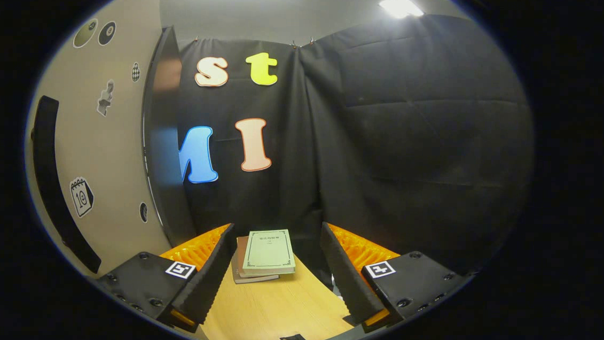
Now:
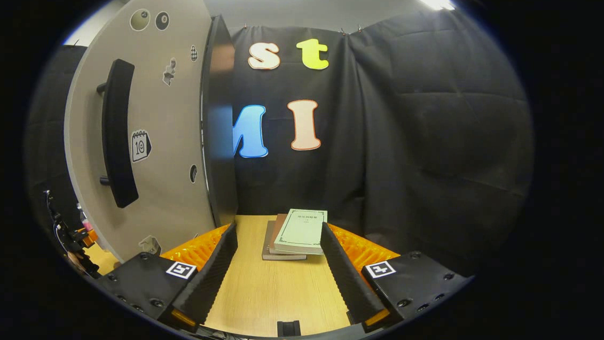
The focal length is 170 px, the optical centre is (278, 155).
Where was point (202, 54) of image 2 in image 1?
[145, 72]
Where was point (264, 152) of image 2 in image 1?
[213, 176]
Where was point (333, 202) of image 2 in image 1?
[290, 220]
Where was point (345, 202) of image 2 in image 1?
[303, 218]
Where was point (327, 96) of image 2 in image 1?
[275, 113]
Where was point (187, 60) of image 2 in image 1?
[128, 81]
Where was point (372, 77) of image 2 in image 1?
[321, 92]
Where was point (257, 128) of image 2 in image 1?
[204, 151]
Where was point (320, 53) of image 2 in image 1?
[269, 67]
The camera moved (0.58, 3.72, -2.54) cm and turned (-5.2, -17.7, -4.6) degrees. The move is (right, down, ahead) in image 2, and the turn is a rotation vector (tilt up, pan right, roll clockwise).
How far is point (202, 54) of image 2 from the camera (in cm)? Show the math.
In image 1: (145, 72)
Lens distortion: too large to triangulate
Depth by eye ≈ 32.0 cm
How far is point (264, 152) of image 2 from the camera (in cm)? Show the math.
In image 1: (213, 176)
Lens distortion: small
With the camera's turn undone = (213, 176) rotated by (5.2, 17.7, 4.6) degrees = (268, 157)
Disparity in y = 157 - 152 = 5 px, too small to triangulate
Depth by eye ≈ 82.9 cm
